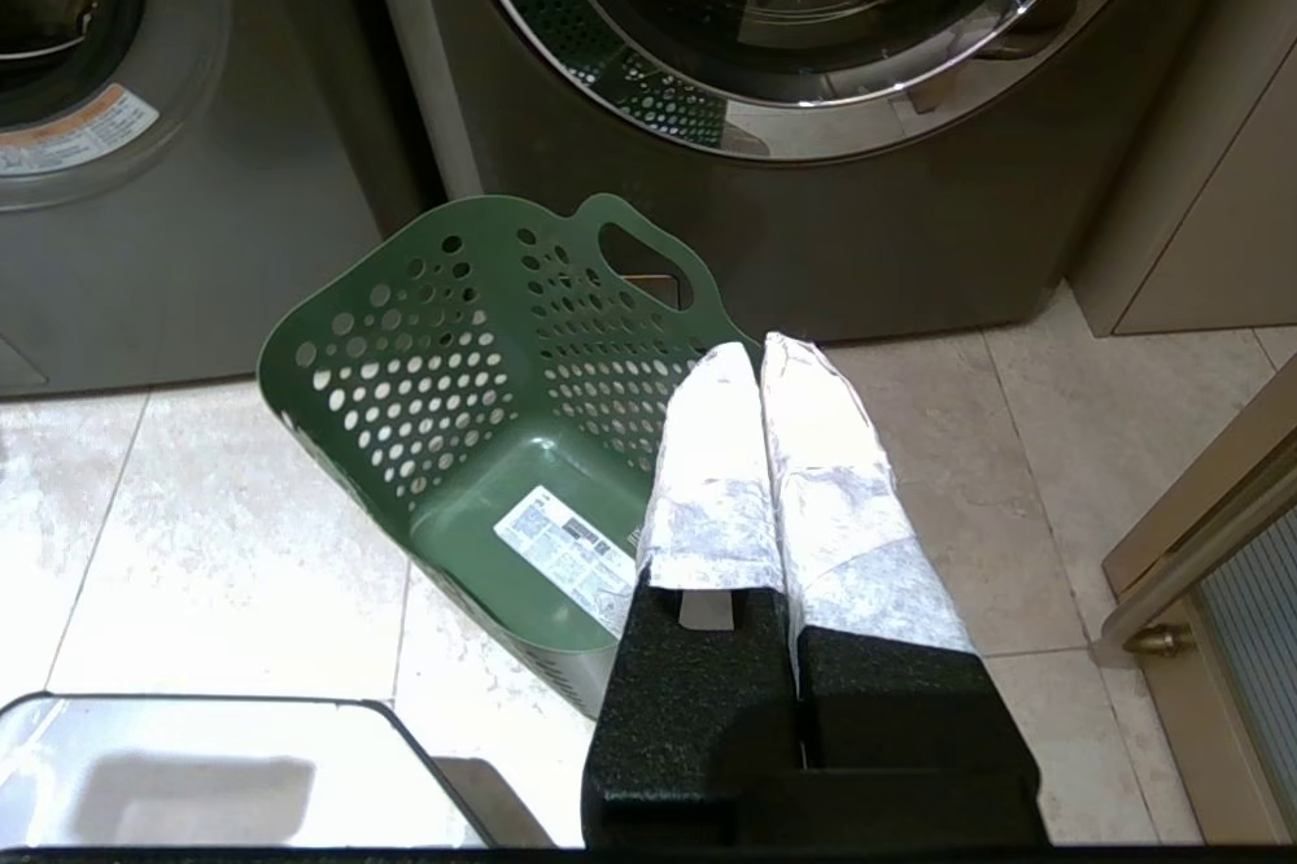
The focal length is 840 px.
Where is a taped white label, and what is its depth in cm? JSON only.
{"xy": [572, 554], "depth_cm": 83.0}
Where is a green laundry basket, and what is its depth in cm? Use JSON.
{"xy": [474, 372], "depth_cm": 81.2}
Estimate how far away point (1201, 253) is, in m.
0.859
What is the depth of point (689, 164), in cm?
74.4
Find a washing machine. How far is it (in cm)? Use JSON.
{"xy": [855, 96], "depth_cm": 67.9}
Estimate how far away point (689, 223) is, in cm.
80.4
